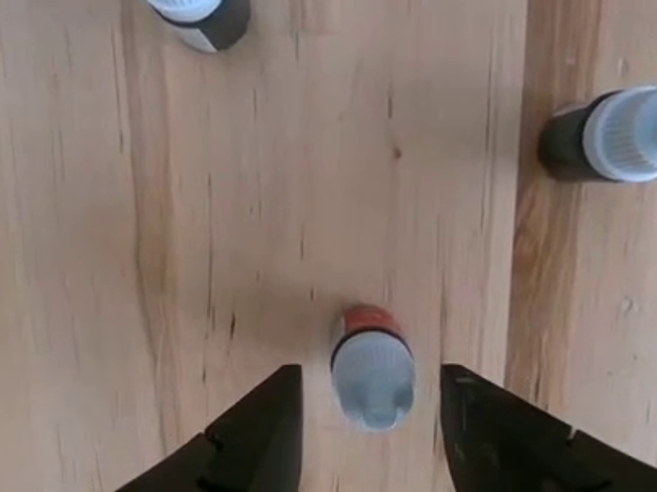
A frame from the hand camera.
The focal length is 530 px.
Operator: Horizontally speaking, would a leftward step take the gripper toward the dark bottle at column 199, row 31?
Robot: yes
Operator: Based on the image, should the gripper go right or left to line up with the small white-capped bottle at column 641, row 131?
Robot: right
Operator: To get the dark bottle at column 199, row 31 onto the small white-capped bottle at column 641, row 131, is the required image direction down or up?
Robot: down
